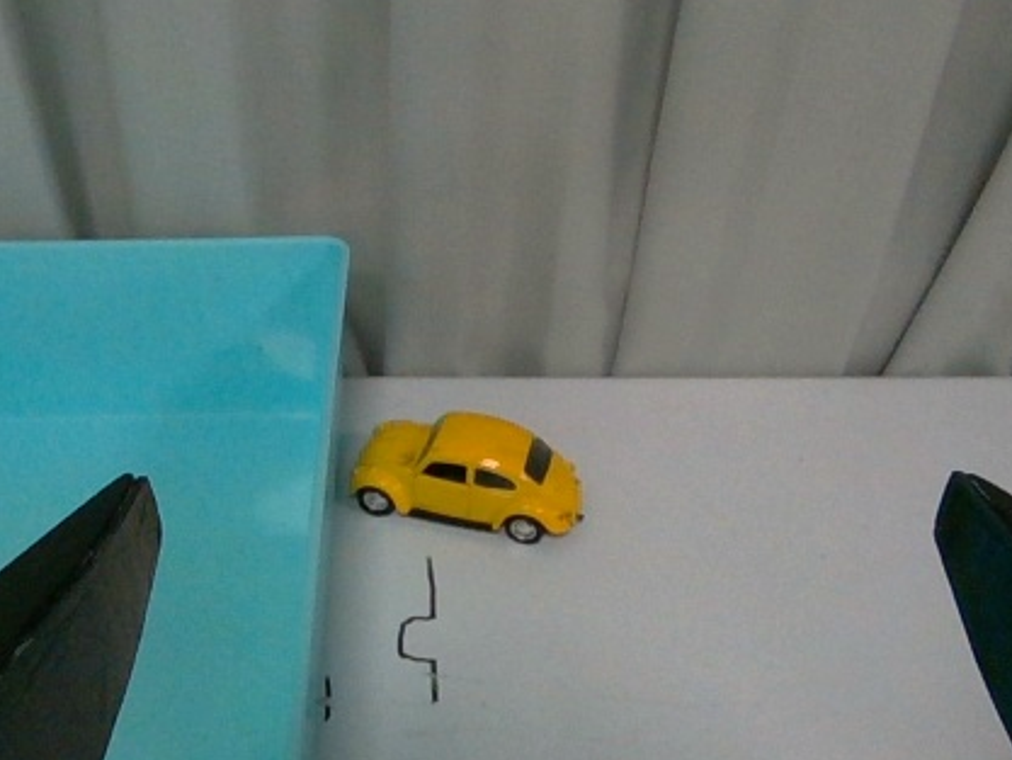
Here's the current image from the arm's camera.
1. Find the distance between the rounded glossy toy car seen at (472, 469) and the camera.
~0.424 m
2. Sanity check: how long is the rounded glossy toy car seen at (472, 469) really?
~0.102 m
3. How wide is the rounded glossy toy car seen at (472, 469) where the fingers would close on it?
~0.049 m
